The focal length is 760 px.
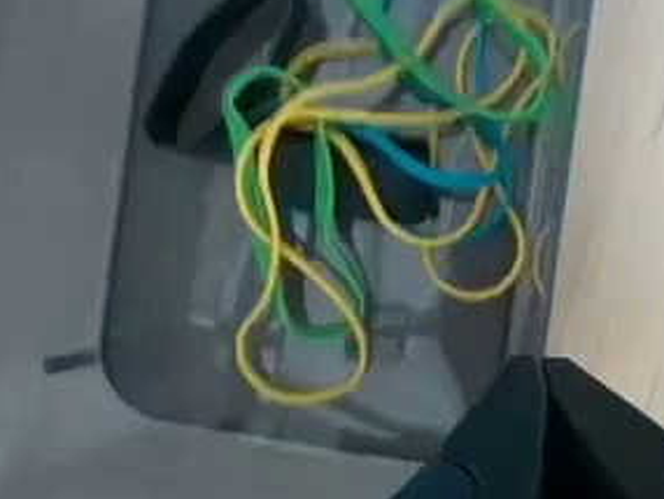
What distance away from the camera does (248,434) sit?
222 mm

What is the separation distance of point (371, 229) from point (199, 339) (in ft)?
0.198

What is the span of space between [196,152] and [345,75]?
0.049 m

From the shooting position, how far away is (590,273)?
0.204 m

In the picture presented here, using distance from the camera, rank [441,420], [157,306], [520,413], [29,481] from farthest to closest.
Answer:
1. [157,306]
2. [441,420]
3. [29,481]
4. [520,413]

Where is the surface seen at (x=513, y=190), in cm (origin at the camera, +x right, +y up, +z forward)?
(5.0, 1.6, 20.4)

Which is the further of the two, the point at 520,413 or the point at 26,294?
the point at 26,294

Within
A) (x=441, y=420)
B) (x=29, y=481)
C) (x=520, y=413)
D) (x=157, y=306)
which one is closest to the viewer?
(x=520, y=413)

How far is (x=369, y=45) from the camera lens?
21.4cm

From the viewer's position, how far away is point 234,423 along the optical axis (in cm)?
22.3

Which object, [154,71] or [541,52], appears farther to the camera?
[154,71]

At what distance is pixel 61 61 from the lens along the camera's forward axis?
214 mm

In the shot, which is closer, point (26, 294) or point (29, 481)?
point (29, 481)

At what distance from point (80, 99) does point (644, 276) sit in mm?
163

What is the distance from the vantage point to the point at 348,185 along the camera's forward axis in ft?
0.685

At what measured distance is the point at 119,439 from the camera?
0.713ft

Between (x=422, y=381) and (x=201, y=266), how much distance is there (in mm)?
73

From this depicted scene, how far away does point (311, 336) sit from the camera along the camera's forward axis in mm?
218

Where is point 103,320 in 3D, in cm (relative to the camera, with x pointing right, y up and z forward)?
(-6.6, -2.1, 23.3)

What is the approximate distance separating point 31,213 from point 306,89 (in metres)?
0.079

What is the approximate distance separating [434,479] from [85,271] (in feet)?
0.584

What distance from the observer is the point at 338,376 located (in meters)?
0.216

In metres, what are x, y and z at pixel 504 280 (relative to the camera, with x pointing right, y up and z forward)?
(0.048, -0.009, 0.205)
